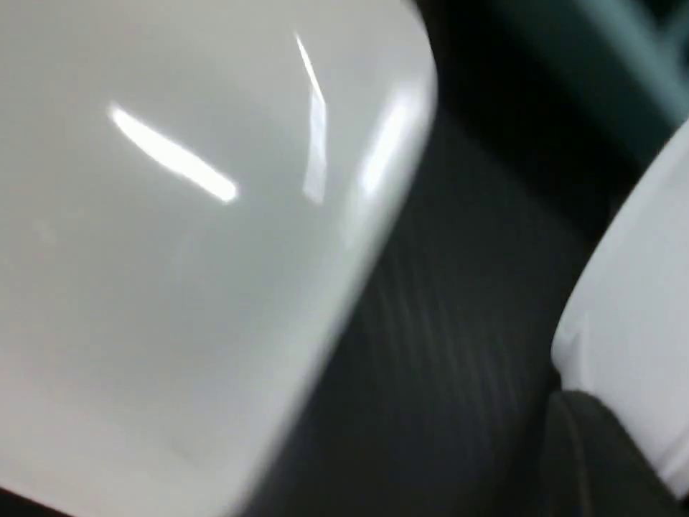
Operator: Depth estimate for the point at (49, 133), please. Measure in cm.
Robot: Estimated at 24.4cm.
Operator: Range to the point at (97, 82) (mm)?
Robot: Close to 248mm.
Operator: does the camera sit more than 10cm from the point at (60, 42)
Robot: yes
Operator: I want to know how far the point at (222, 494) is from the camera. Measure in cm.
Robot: The point at (222, 494) sits about 28.4cm away.
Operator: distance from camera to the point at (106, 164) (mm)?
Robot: It's roughly 253mm from the lens.
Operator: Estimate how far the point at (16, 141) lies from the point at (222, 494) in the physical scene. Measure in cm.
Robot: Best guess: 16.5cm.
